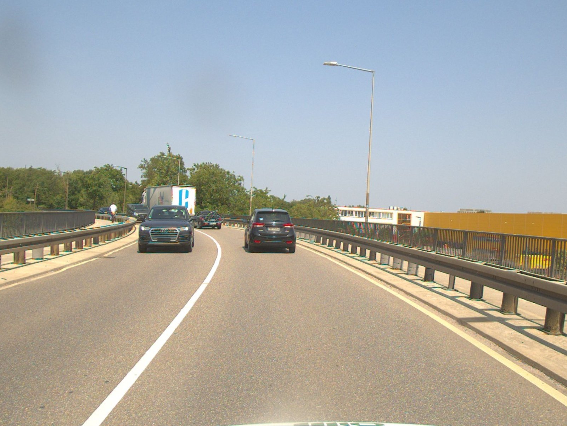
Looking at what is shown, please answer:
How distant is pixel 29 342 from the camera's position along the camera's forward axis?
684 centimetres

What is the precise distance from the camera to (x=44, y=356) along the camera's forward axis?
6182mm

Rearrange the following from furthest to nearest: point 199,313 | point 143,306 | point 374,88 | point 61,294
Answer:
point 374,88 → point 61,294 → point 143,306 → point 199,313

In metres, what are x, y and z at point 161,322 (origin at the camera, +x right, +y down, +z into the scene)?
(-1.70, 1.44, 8.04)

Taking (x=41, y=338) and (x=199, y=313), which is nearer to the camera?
(x=41, y=338)

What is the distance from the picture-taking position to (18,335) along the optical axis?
7.20 metres

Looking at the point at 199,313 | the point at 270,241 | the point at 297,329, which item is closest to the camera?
the point at 297,329

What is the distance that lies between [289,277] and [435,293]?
410 cm

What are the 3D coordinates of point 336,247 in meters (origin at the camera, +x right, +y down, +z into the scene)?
(2.15, 1.36, 23.31)

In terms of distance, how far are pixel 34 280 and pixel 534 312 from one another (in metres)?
10.1

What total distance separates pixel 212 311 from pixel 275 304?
1136 mm

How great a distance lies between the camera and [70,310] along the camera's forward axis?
9.05 meters

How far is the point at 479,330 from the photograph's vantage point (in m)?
7.38

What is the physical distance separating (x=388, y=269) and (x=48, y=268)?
28.0 ft

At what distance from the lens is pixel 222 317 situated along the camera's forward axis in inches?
332

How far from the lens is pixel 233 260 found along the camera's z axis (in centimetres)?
1812

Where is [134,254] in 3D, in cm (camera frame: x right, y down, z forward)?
(-520, 138, 2025)

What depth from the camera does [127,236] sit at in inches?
1169

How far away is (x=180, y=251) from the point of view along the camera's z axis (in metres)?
21.6

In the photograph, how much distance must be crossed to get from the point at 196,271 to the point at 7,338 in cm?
778

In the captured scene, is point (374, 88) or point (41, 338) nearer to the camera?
point (41, 338)

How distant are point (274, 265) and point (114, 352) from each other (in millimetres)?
10300

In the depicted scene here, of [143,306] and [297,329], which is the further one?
[143,306]
